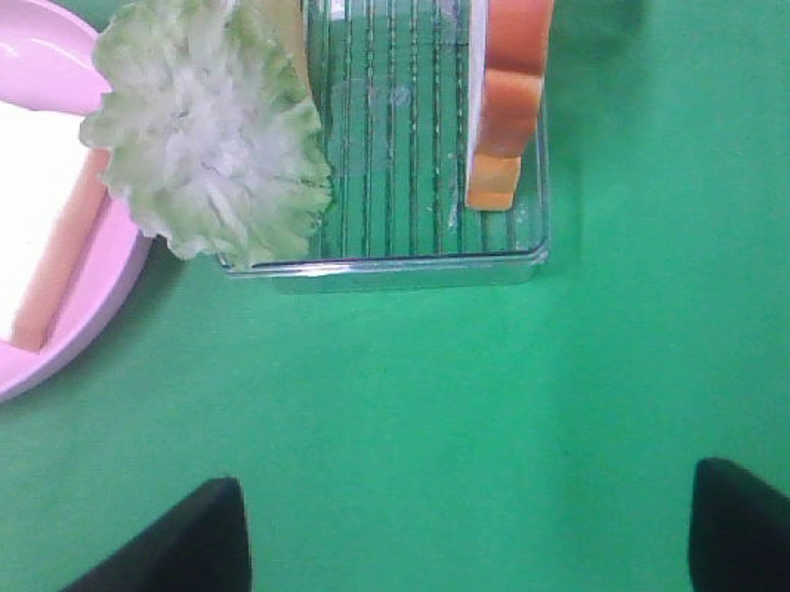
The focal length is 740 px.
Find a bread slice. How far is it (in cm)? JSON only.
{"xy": [45, 191], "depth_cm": 33.9}
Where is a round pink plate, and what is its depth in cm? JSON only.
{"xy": [37, 45], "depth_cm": 37.4}
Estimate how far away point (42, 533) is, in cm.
32.3
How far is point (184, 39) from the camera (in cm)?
28.5
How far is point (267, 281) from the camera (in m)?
0.340
